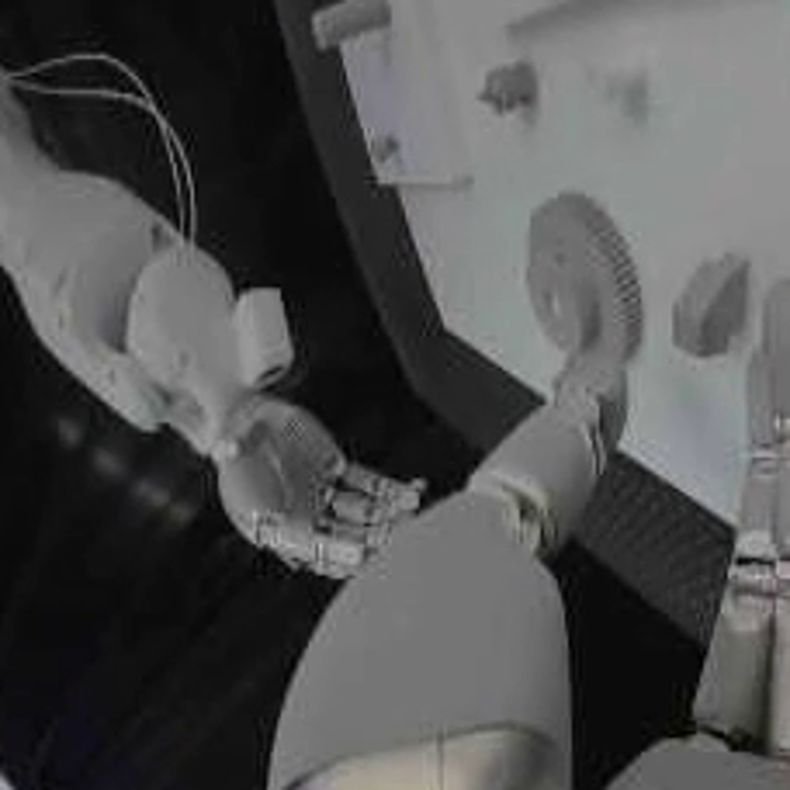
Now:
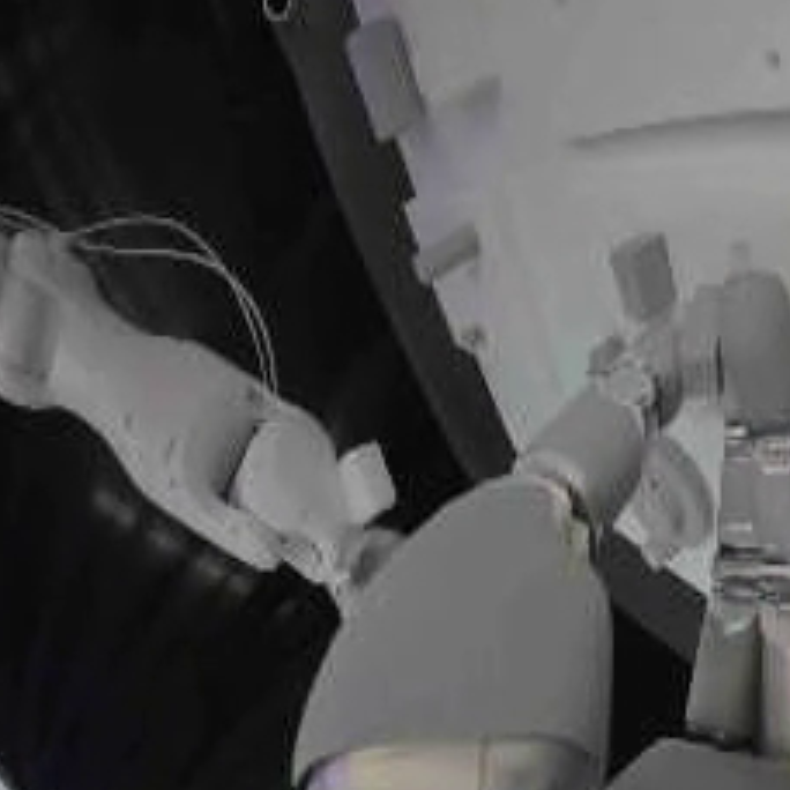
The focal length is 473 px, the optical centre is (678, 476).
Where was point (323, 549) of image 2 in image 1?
[211, 412]
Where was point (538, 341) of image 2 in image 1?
[446, 123]
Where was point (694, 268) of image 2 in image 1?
out of view
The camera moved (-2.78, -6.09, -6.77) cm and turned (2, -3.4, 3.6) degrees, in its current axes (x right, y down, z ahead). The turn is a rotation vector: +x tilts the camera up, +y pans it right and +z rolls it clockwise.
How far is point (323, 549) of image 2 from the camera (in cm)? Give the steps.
In image 1: (211, 412)
Lens distortion: too large to triangulate
Estimated depth: about 32.1 cm
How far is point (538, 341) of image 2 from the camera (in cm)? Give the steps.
In image 1: (446, 123)
Lens distortion: too large to triangulate
Estimated depth: about 27.1 cm
